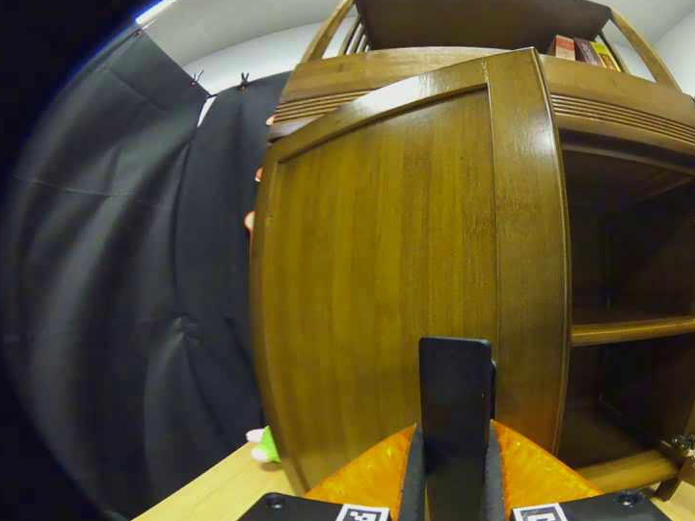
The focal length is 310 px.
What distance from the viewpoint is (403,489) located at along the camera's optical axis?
2.84 inches

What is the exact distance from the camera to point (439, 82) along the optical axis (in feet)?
0.543

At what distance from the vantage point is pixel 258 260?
0.945ft

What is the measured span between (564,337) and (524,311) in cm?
2.4

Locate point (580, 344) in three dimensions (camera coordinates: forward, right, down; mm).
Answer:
(201, 198, 83)

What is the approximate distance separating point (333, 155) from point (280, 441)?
317mm

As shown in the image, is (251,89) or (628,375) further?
(251,89)

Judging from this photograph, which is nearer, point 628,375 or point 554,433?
point 554,433

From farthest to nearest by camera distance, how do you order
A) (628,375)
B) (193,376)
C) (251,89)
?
(251,89) → (193,376) → (628,375)

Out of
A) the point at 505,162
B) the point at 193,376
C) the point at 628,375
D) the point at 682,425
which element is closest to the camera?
the point at 505,162

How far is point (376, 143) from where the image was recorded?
0.655ft

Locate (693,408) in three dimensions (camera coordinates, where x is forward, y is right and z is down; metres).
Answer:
(0.153, 0.421, 0.221)

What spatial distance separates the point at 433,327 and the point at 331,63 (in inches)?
15.27

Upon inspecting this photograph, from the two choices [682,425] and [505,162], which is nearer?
[505,162]

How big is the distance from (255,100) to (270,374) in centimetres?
113.2

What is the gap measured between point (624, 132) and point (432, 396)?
0.346m

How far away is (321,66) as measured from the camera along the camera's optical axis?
33.4cm

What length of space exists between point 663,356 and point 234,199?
1169mm

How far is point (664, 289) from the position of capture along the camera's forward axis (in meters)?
0.272

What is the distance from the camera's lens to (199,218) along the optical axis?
0.940 m

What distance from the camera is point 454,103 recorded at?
0.522 ft

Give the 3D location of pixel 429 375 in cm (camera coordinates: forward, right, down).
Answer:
(11.1, 3.0, 5.2)

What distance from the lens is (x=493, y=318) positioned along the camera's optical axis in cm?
13.2
